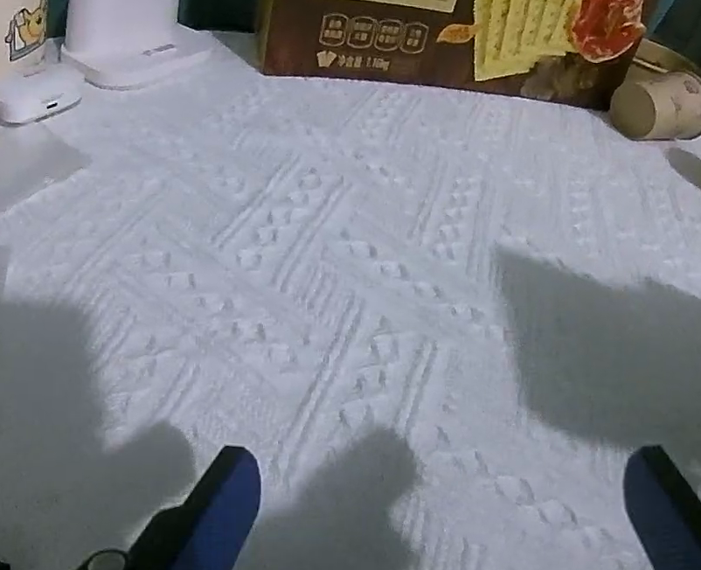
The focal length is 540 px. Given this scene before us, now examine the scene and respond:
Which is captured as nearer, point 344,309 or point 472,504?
point 472,504

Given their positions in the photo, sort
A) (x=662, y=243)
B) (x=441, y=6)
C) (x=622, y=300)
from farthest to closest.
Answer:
(x=441, y=6) > (x=662, y=243) > (x=622, y=300)

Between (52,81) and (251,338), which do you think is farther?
(52,81)

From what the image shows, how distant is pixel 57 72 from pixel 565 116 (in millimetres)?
397

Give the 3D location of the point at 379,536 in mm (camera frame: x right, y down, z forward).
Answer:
(7, 77, 153)

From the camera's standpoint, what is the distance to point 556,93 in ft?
1.426

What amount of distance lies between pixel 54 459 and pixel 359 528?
0.331ft

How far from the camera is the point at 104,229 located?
225 mm

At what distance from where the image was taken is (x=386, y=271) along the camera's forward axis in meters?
0.240

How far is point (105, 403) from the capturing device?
167 millimetres

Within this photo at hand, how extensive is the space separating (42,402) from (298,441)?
0.301 ft

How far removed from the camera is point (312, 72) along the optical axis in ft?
1.227

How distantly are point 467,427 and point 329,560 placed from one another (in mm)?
72

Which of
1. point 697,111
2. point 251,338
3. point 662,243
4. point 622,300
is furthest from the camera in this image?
point 697,111

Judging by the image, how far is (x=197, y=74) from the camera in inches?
13.74

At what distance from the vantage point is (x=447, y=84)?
0.405 metres

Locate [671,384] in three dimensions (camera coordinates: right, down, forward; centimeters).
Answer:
(15.1, 4.7, 22.0)

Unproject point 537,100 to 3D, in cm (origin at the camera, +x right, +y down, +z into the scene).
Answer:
(16.1, -16.5, 43.6)

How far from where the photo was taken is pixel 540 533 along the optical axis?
0.522 feet

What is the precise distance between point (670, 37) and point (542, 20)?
3.424 ft

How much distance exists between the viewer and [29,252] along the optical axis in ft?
0.679

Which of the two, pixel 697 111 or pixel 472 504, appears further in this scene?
pixel 697 111

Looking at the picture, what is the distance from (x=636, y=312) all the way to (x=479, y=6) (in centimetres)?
25.7
